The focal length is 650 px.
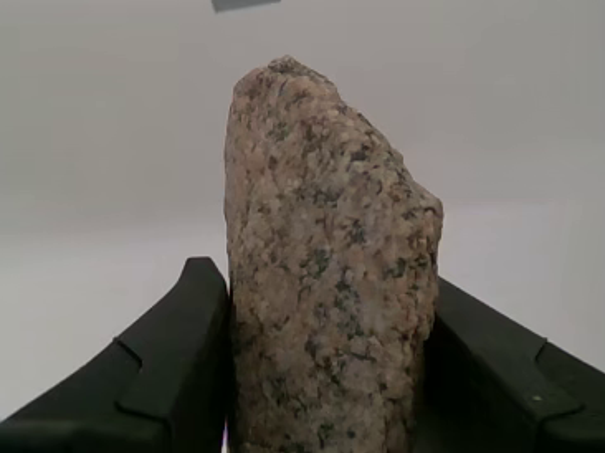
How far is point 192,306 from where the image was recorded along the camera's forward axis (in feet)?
0.279

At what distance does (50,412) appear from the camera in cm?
5.9

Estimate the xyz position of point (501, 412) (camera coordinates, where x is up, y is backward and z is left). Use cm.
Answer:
(-1.8, -6.8, -2.0)

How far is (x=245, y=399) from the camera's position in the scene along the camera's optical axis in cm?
8.7

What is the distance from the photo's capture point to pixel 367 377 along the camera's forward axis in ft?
0.251

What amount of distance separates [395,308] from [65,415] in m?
0.038

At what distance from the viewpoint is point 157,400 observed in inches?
2.43

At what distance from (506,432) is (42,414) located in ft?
0.146

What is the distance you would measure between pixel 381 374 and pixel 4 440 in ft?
0.160

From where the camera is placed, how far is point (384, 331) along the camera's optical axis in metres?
0.076

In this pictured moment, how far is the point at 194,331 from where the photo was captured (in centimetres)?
7.7

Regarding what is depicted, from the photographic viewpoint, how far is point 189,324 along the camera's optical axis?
7.9cm

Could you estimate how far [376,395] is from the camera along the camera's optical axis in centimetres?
7.6

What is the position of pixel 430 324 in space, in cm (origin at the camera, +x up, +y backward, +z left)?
(-1.2, -8.2, -1.5)

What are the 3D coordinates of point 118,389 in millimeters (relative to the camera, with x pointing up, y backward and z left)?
(-16, -63, 18)
